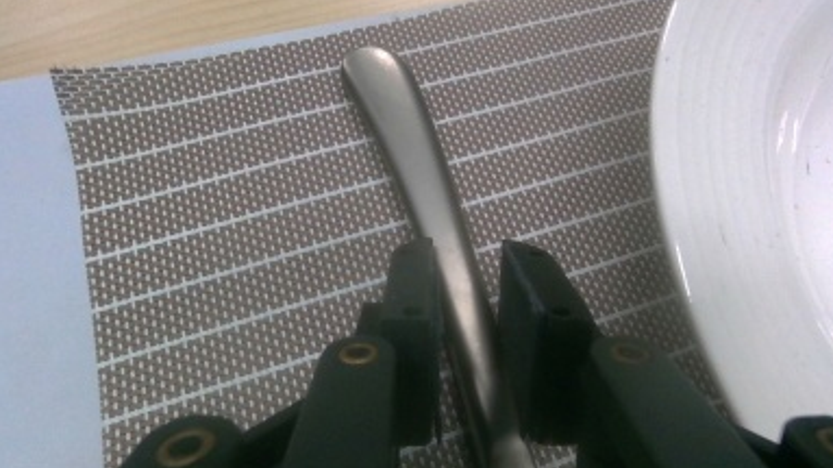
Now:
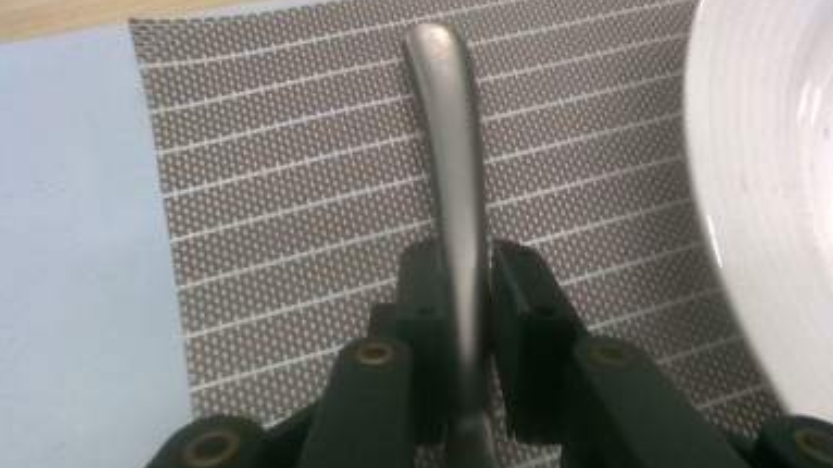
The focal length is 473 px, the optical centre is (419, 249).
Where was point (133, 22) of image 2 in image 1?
[56, 72]
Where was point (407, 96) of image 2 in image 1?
[359, 142]
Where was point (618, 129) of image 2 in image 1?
[587, 170]
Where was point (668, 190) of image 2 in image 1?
[644, 234]
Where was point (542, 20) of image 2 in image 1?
[502, 58]
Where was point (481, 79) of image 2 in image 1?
[439, 121]
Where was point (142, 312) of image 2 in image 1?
[55, 396]
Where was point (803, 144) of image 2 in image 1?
[785, 182]
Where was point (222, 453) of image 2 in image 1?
on the gripper
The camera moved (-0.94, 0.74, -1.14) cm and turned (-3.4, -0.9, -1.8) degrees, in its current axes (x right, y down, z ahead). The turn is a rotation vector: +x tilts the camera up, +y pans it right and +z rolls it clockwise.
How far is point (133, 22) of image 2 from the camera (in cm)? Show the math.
Match in image 1: (56, 72)
Lens distortion: small
With the camera's turn undone = (56, 72) rotated by (3.4, 0.9, 1.8) degrees = (65, 30)
Shift in x = 65 - 133 = -68 px
Pixels from centre = 65 - 419 = -354 px
Depth = (focal length * move right - pixels from centre * move ahead) / shift = (473 * (-0.94) - (-354) * (-1.14)) / (-68) = (-444.62 - 403.56) / (-68) = -848.18 / (-68) = 12.5 cm
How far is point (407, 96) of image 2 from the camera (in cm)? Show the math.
Match in image 1: (359, 142)
Lens distortion: small
With the camera's turn undone = (359, 142) rotated by (3.4, 0.9, 1.8) degrees = (370, 111)
Shift in x = 370 - 407 = -37 px
Pixels from centre = 370 - 419 = -49 px
Depth = (focal length * move right - pixels from centre * move ahead) / shift = (473 * (-0.94) - (-49) * (-1.14)) / (-37) = (-444.62 - 55.86) / (-37) = -500.48 / (-37) = 13.5 cm
